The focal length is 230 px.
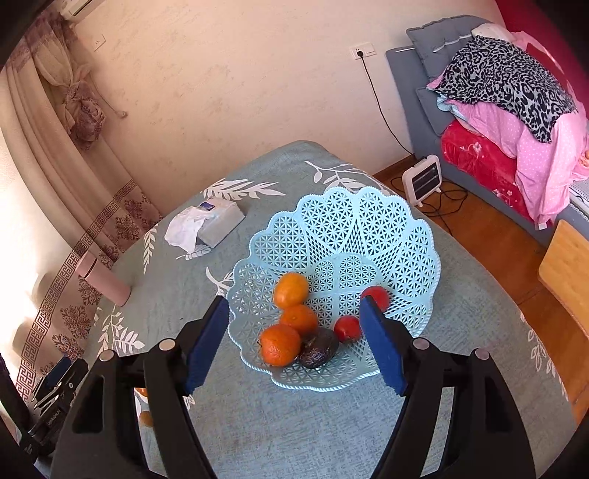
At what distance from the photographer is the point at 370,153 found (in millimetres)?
1369

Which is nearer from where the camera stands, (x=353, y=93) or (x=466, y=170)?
(x=466, y=170)

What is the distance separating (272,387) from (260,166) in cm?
48.8

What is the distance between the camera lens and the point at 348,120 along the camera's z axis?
1.205 m

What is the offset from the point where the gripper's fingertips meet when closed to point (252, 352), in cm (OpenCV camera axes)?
(-3.8, 6.6, 6.2)

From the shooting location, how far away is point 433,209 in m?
1.130

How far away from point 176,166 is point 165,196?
19.8 centimetres

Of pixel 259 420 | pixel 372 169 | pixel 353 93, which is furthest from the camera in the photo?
pixel 372 169

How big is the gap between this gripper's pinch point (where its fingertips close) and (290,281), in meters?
0.112

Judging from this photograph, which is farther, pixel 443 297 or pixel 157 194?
pixel 157 194

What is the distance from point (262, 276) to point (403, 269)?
6.42 inches

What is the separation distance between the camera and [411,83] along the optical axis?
1009 mm

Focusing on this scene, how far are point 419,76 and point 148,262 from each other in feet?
5.459

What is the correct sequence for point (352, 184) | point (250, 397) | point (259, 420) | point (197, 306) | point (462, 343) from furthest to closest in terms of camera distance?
point (352, 184) → point (197, 306) → point (250, 397) → point (259, 420) → point (462, 343)

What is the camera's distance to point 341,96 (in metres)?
1.109

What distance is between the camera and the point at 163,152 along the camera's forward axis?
3.359 feet

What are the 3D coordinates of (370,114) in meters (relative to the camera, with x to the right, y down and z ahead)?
(0.499, -0.801, 1.211)

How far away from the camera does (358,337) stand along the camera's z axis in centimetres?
18.6

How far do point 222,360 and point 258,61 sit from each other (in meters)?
1.265

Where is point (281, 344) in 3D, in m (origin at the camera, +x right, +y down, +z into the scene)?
(-0.008, 0.084, 0.171)

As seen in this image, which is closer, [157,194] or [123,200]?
[123,200]

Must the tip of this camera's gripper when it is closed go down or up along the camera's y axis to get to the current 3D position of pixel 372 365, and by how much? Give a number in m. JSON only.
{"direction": "down", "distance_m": 0.055}

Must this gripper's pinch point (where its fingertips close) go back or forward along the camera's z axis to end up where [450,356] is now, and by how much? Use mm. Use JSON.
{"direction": "back", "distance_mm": 64}

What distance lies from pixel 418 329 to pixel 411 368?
7.9 cm

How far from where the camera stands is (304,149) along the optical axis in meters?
0.521

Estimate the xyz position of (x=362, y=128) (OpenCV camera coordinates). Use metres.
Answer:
(0.441, -0.711, 1.253)

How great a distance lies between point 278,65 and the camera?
932 millimetres
